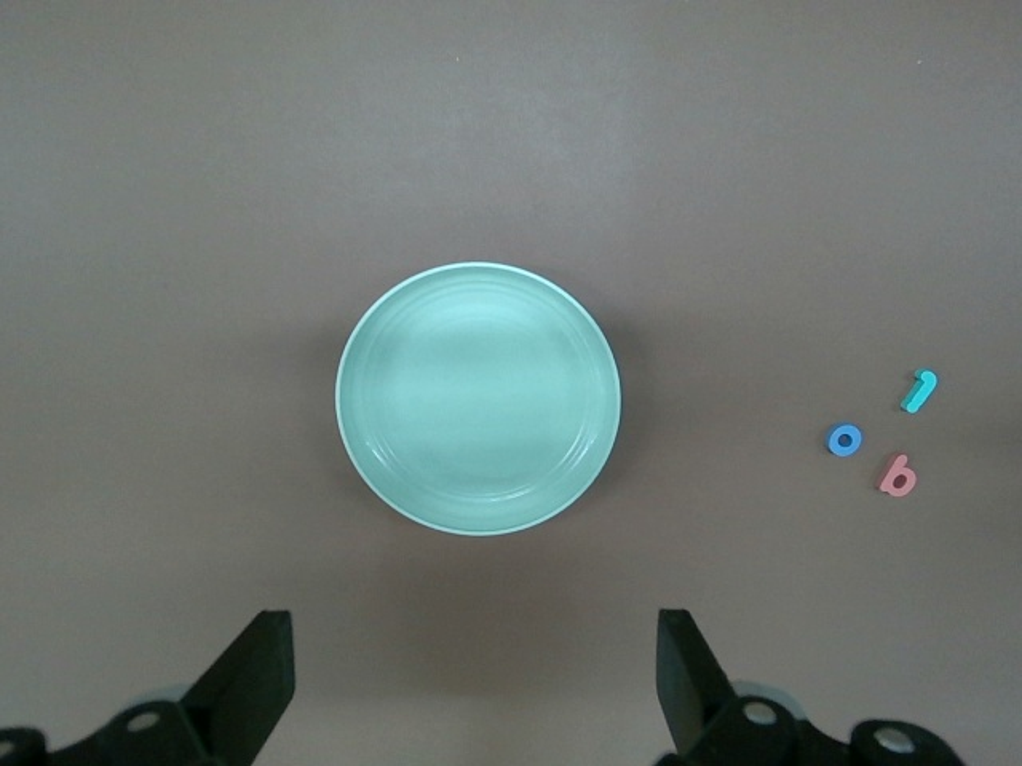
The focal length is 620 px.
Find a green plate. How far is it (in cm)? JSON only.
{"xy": [481, 390], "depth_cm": 44.9}
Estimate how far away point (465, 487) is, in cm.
46.5
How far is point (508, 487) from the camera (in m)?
0.466
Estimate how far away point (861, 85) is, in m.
0.406
